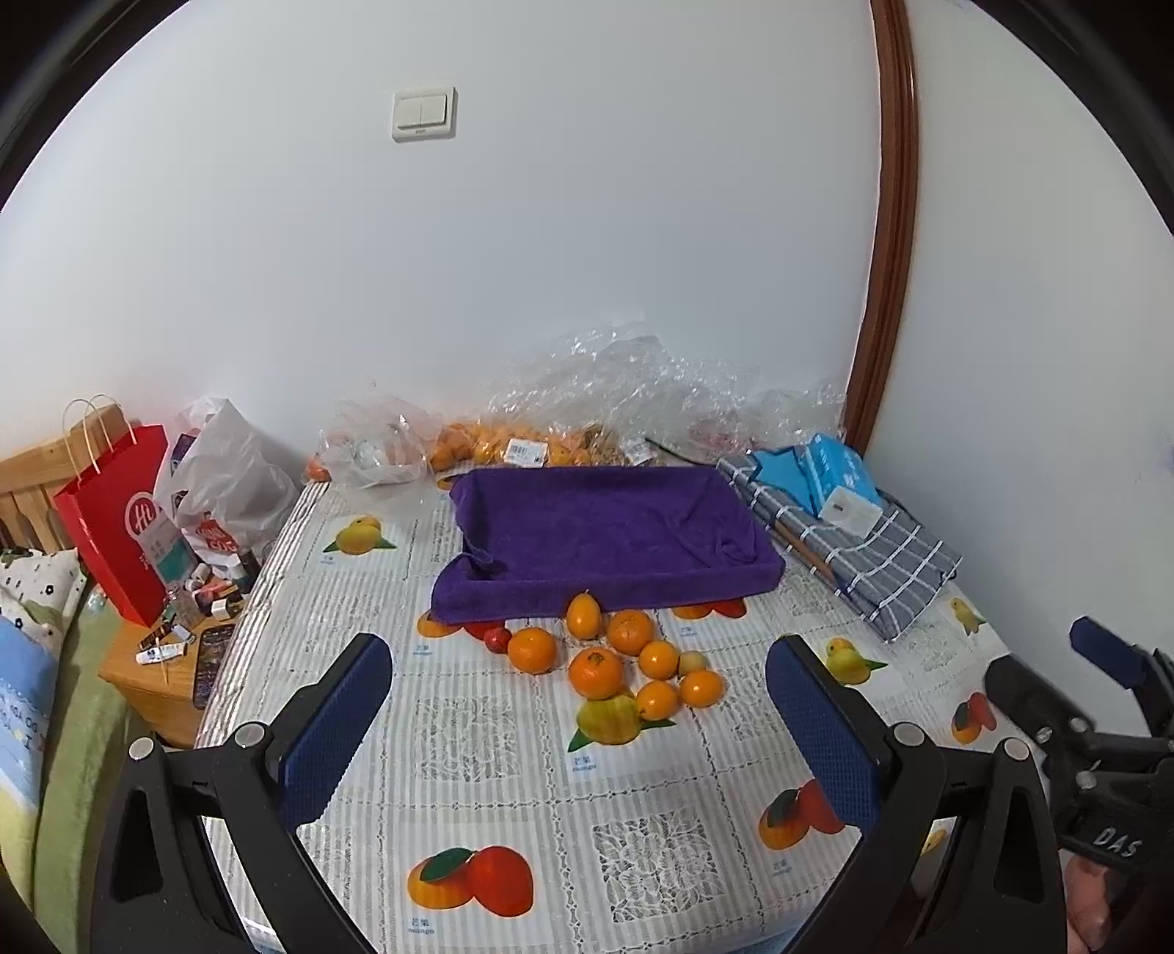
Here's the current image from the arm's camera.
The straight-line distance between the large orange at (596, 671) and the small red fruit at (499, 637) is 0.093m.
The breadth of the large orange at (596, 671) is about 0.042m.
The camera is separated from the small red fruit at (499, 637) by 0.373m.
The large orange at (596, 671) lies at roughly 0.332m from the camera.
